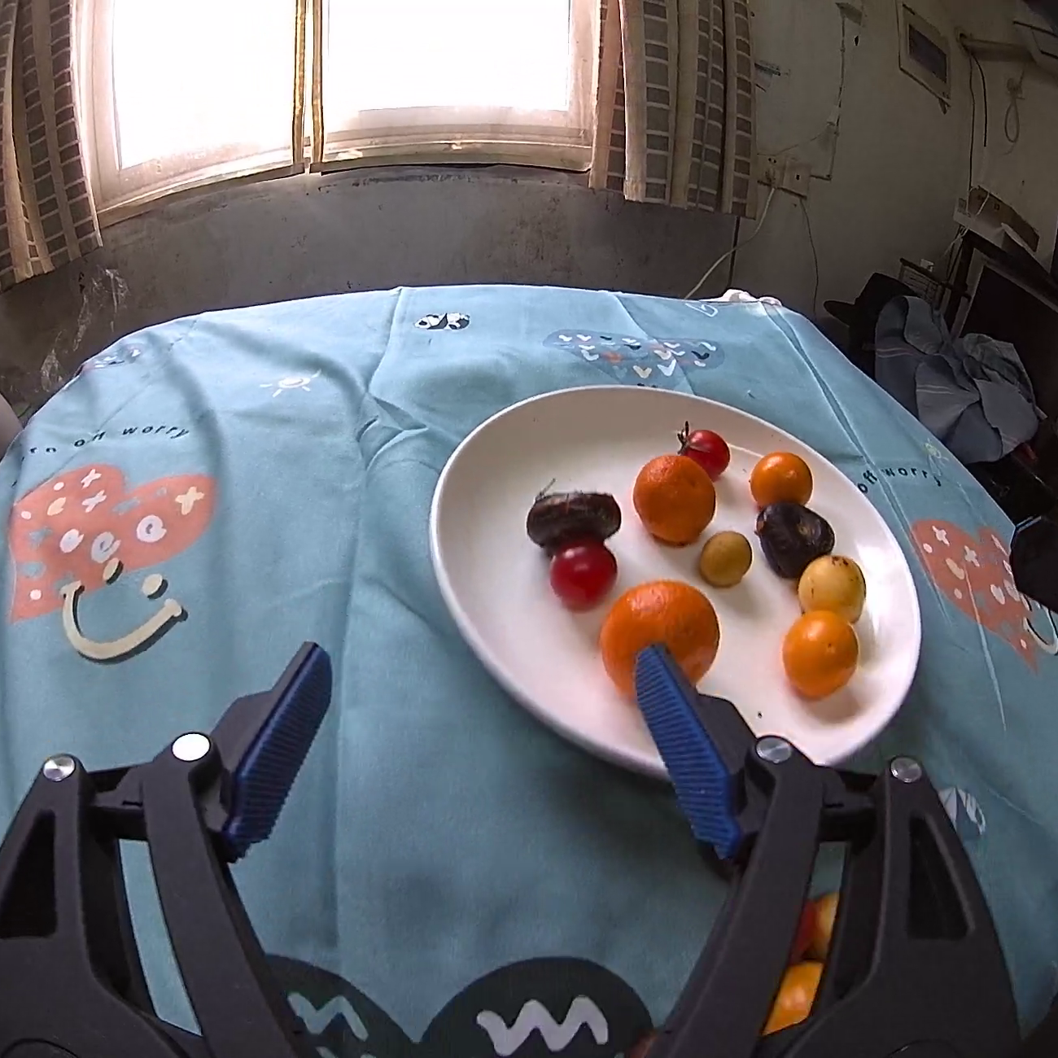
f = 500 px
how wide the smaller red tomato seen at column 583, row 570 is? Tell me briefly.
My estimate is 2.9 cm.
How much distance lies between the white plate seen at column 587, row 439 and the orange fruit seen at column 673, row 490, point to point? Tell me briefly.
It's about 8.0 cm.
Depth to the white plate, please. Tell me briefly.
Its depth is about 29.8 cm.
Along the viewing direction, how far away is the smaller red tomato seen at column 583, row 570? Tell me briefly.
Looks like 20.6 cm.
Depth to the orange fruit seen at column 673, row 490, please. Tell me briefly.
Roughly 23.3 cm.
